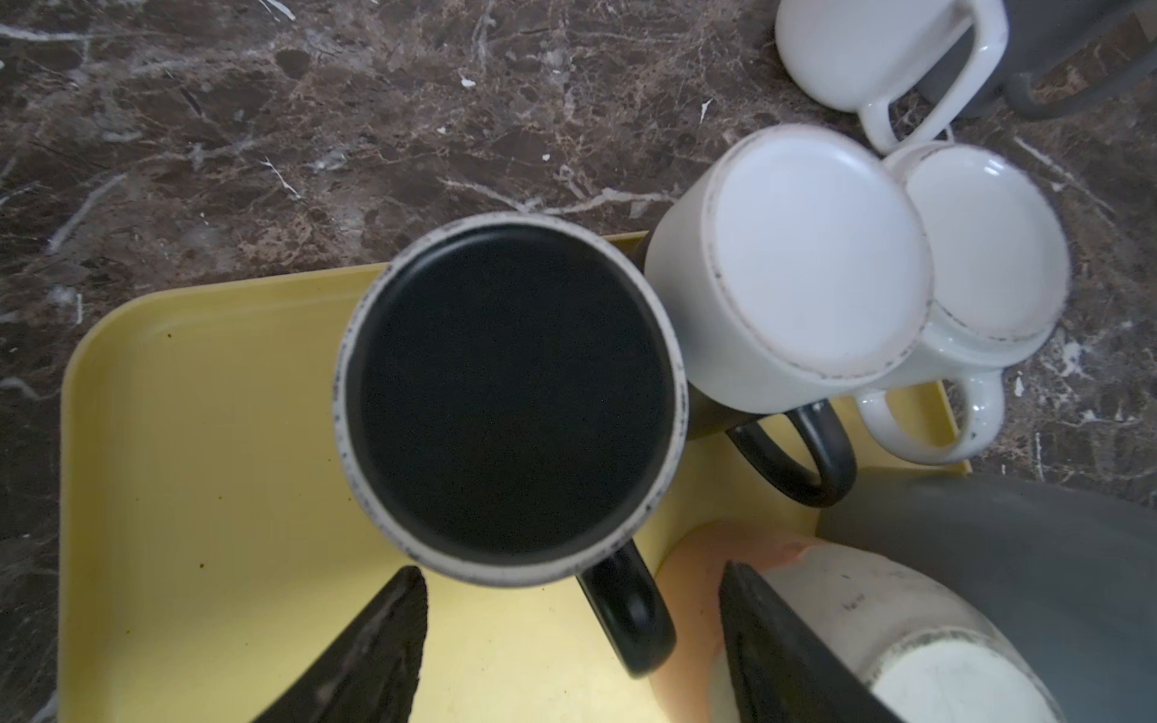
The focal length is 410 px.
The true width of the black mug is 7.5cm.
The scene depth at the yellow tray is 16.2cm.
